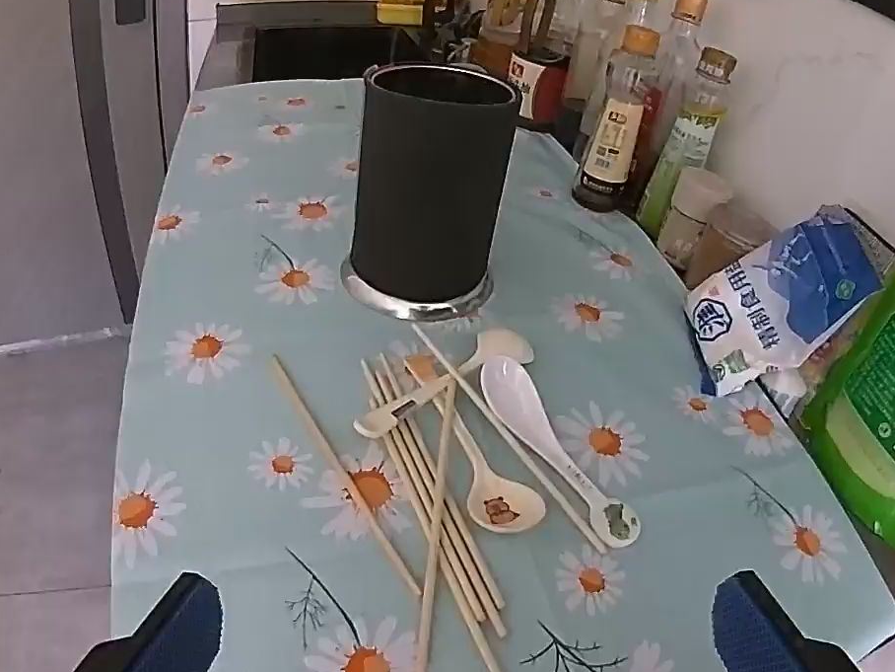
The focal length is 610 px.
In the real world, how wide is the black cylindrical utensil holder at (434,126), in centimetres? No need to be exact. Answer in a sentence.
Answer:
From the image, the width of the black cylindrical utensil holder at (434,126) is estimated at 10 cm.
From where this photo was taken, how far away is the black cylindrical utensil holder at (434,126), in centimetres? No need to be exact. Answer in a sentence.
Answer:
Relative to the camera, the black cylindrical utensil holder at (434,126) sits at a depth of 34 cm.
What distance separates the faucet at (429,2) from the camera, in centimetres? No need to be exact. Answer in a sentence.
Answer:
The depth of the faucet at (429,2) is 101 cm.
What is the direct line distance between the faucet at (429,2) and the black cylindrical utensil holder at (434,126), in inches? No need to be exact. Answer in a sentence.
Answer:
Going straight from the faucet at (429,2) to the black cylindrical utensil holder at (434,126) covers 36 in.
